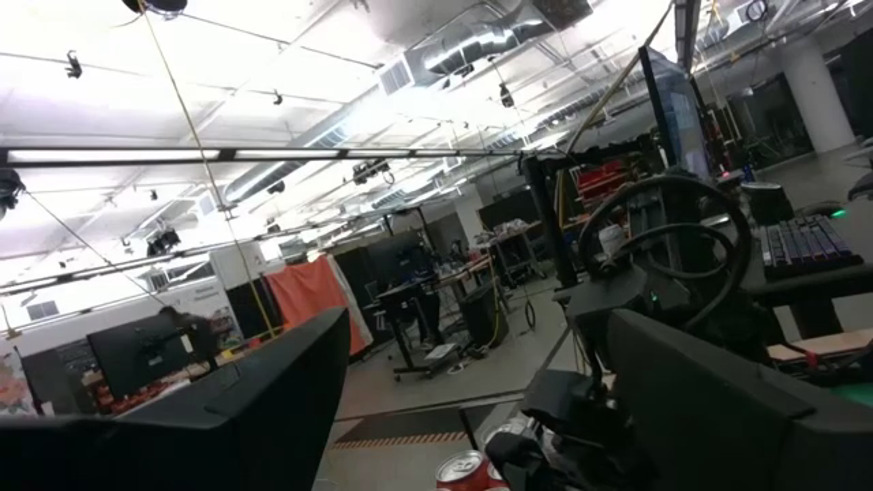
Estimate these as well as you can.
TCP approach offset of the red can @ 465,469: 25 centimeters.
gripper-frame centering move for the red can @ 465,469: 1 centimeter to the right, 31 centimeters down.
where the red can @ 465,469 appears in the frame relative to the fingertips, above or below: Below.
